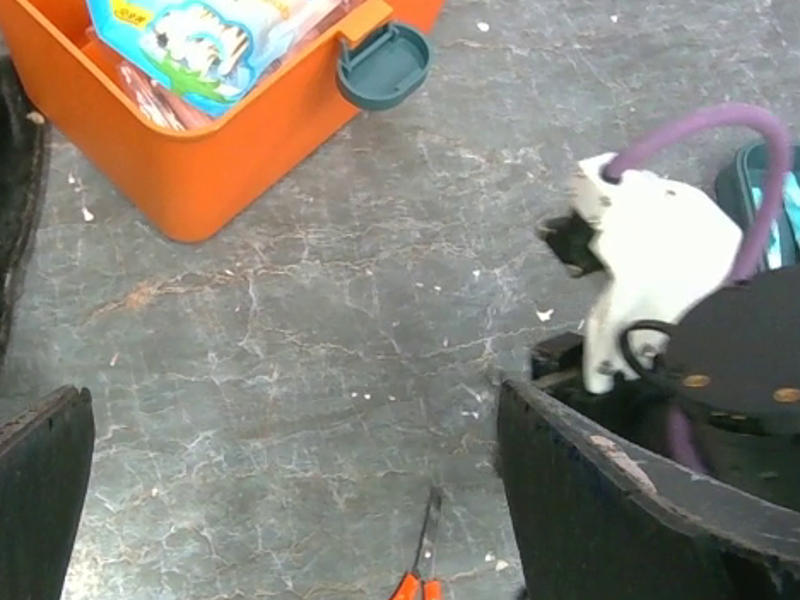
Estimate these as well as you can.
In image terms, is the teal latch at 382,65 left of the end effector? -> No
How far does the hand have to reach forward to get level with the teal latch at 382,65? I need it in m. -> Something like 0.224 m.
